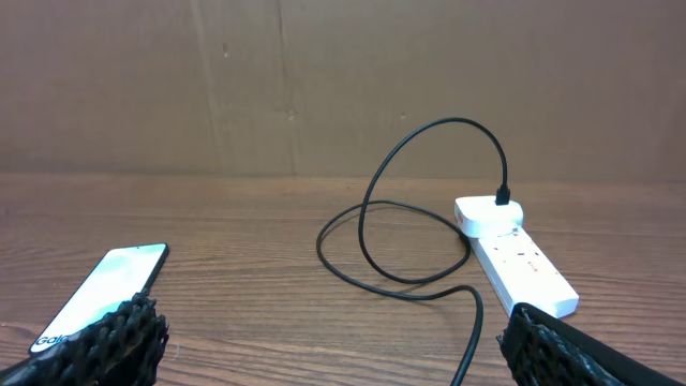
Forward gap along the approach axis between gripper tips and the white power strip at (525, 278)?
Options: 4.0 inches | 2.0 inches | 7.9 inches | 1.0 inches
7.9 inches
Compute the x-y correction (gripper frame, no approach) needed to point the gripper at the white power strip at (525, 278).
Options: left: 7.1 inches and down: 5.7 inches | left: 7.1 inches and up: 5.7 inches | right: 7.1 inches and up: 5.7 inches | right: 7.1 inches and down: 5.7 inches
right: 7.1 inches and down: 5.7 inches
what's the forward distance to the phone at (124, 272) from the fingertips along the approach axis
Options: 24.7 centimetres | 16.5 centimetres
24.7 centimetres
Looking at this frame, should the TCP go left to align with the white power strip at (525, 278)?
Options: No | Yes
No
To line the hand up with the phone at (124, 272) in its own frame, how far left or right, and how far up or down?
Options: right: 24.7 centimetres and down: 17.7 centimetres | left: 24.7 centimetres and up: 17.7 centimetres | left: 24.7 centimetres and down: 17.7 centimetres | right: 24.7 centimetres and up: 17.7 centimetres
left: 24.7 centimetres and down: 17.7 centimetres
